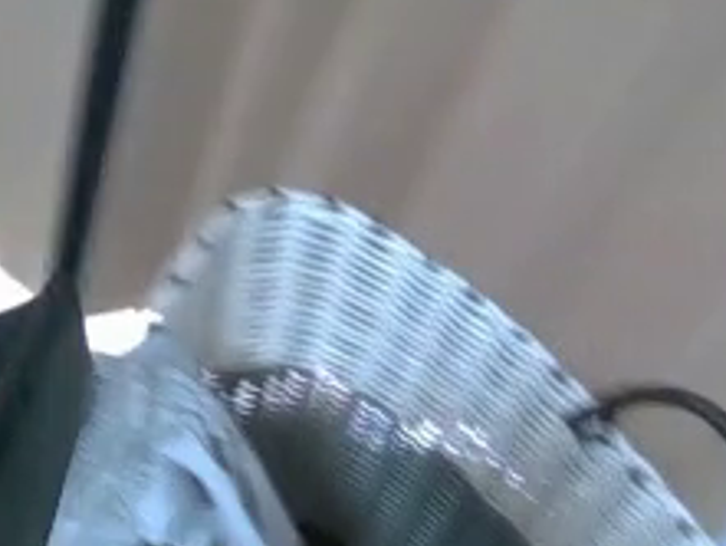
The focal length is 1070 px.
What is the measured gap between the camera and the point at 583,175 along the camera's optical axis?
0.941m

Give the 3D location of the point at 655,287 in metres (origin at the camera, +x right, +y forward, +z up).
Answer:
(0.287, 1.039, -0.016)

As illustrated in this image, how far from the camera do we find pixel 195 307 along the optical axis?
2.143ft

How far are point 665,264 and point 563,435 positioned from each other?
1.365 ft

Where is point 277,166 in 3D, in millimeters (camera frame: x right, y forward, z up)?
(-72, 947, 90)

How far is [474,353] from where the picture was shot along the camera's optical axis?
0.666 m

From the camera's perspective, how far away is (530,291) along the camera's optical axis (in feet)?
3.397

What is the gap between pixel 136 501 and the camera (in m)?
0.416

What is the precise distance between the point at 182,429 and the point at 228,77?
0.514m

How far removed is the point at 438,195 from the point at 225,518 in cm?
57.8

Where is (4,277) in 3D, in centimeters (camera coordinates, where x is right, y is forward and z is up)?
(-34.1, 104.3, -0.7)

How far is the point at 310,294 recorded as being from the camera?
692mm

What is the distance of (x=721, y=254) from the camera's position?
1005mm

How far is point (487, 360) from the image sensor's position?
2.174 ft

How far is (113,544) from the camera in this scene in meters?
0.424

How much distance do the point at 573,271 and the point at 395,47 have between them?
0.981 ft
